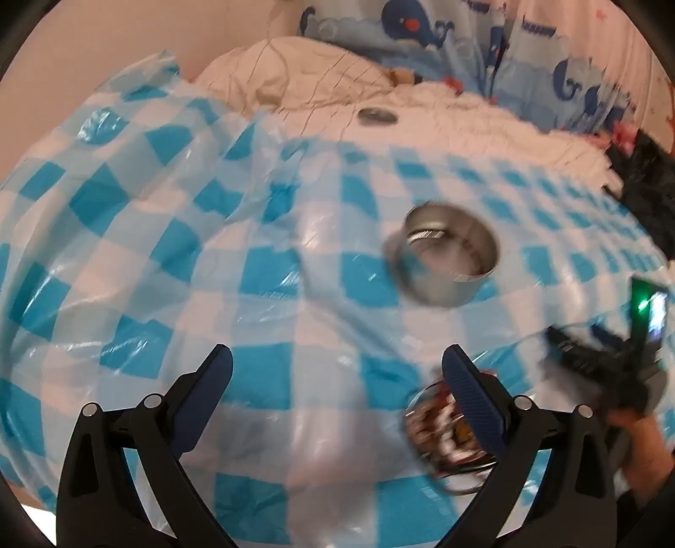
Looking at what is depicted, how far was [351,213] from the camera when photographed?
26.6cm

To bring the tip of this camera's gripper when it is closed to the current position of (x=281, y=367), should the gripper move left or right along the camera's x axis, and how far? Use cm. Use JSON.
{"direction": "left", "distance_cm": 4.1}

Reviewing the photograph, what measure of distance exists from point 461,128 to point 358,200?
1.775 ft

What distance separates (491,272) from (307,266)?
0.168 m

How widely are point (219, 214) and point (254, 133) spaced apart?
131 mm

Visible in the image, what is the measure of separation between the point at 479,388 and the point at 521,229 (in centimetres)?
31.3

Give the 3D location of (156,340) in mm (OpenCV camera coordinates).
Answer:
(-142, 53, 167)

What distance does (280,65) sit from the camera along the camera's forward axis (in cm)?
56.8

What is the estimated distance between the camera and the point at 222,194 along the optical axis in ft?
0.975

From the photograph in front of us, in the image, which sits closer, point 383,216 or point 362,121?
point 383,216

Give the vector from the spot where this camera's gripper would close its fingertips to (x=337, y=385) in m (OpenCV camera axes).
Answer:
(0.002, 0.049, 0.054)

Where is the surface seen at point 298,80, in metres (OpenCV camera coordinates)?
(-0.111, -0.582, 0.617)

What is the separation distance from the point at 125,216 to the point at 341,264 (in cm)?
22.0

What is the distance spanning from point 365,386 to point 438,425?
0.064 meters

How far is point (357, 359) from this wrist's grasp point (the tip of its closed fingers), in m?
0.081

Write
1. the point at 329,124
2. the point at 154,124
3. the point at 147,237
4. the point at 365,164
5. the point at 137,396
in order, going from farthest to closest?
1. the point at 329,124
2. the point at 365,164
3. the point at 154,124
4. the point at 147,237
5. the point at 137,396

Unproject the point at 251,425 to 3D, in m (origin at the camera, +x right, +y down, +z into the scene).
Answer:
(-0.059, 0.106, 0.154)

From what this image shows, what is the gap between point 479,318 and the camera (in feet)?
0.727

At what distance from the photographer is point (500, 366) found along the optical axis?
7.38 inches

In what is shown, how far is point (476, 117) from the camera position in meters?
0.604

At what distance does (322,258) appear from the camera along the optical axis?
0.243 metres

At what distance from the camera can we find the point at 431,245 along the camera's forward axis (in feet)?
0.895

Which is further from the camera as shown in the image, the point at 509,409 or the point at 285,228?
the point at 285,228

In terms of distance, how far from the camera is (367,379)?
0.622 ft

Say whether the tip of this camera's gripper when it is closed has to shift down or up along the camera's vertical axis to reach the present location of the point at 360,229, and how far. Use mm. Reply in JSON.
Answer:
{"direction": "up", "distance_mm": 81}

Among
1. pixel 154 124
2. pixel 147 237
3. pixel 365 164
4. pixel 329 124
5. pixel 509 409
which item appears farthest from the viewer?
pixel 329 124
